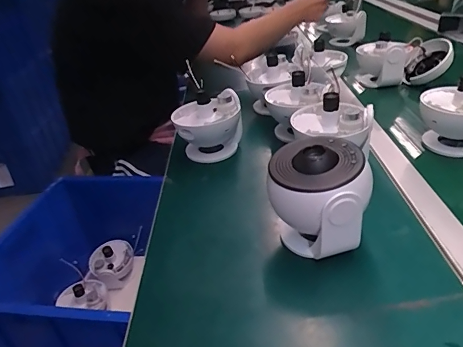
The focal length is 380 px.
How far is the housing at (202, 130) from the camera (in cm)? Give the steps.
Edge pixels: (173, 125), (240, 100)
Real size ≈ 12.5 cm
Size in pixels = √((240 - 173)² + (125 - 100)²) = 72 px
Depth = focal length · real size / size in pixels = 380 · 12.5 / 72 = 66.0 cm
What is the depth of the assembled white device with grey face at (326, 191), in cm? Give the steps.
Edge pixels: (319, 137), (319, 259)
Real size ≈ 14.3 cm
Size in pixels = 259 - 137 = 122 px
Depth = focal length · real size / size in pixels = 380 · 14.3 / 122 = 44.5 cm
